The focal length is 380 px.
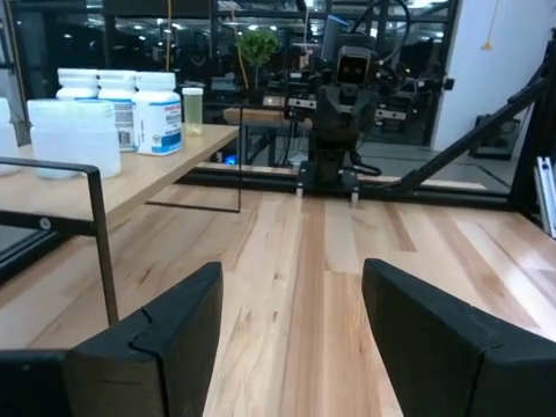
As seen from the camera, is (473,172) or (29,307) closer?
(29,307)

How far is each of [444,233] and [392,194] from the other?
15.4 centimetres

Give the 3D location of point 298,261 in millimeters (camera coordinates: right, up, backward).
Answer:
(26, -69, -494)

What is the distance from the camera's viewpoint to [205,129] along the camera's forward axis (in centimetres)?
56.0

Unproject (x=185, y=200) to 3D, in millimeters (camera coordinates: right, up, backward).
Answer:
(-169, 14, -680)

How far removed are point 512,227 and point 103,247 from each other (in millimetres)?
655

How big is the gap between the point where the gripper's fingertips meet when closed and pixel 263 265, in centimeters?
37.3

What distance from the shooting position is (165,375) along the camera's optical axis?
0.06m

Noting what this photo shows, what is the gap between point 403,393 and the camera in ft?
0.27

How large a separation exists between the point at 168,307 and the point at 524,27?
441.0 centimetres

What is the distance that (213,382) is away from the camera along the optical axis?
0.30 meters

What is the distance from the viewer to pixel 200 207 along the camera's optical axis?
0.65m

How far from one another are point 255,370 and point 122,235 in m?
0.32

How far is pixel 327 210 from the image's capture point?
675mm

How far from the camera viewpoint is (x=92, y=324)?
0.35 meters

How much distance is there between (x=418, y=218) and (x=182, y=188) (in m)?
0.45

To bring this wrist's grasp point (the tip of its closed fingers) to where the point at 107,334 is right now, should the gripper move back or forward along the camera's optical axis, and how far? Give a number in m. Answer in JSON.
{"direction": "back", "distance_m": 0.047}

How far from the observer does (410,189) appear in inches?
29.11

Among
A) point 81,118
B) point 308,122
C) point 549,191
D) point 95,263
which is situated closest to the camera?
point 81,118

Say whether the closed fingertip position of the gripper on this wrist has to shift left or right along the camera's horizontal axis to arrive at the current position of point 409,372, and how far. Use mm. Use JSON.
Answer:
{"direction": "right", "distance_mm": 24}

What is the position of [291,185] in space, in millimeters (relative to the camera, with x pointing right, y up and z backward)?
(25, 45, -750)

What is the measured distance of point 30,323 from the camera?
1.123 ft

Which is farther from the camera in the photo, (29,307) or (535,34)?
(535,34)

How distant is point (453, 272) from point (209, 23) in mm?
3414

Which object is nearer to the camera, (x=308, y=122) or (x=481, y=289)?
(x=481, y=289)

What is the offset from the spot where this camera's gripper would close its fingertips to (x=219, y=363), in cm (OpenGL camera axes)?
(-5.4, -11.2, -20.7)

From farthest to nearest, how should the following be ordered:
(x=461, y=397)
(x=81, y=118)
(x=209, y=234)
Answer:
1. (x=209, y=234)
2. (x=81, y=118)
3. (x=461, y=397)
